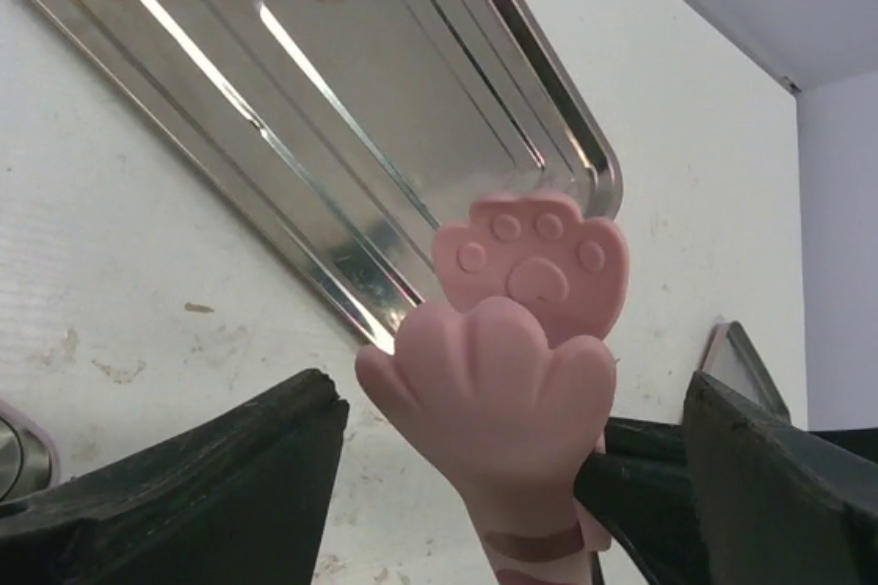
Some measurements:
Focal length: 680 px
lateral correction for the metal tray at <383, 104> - left
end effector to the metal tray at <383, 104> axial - 0.25 metres
